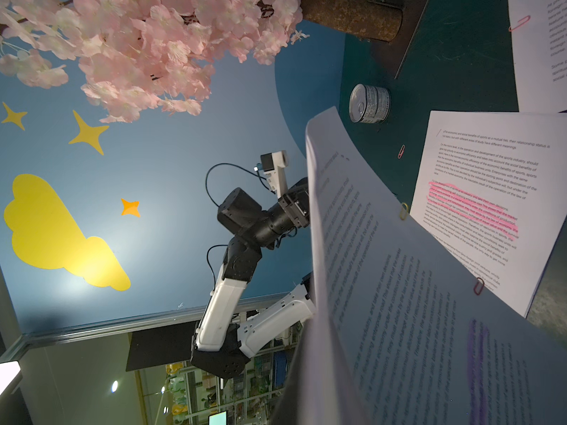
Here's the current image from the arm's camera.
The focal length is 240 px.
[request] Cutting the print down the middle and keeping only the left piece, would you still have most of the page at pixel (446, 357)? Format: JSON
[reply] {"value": "no"}
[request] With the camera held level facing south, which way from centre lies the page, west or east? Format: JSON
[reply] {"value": "west"}
